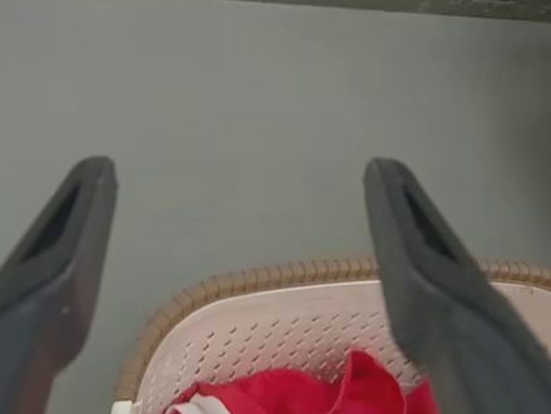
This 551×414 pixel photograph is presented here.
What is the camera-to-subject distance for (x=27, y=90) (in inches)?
19.34

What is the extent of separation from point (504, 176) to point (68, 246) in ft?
1.875

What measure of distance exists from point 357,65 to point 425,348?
0.569m

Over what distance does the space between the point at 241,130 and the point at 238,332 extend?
23.1 centimetres

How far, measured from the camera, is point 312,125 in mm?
564

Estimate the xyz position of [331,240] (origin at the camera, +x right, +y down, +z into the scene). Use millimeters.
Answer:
(43, 25, 504)

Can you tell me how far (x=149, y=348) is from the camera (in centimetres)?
27.2

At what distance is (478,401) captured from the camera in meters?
0.070

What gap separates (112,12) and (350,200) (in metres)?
0.278

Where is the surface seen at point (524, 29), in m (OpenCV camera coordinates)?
(0.291, -0.209, 0.746)

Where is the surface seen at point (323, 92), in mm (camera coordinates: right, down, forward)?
(45, -108, 592)

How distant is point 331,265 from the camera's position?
12.71 inches

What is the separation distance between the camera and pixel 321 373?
16.65 inches

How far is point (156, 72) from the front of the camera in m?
0.542

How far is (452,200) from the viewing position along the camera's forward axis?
1.849 ft

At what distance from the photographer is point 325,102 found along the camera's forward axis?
58.5cm

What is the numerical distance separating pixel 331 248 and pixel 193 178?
121 mm
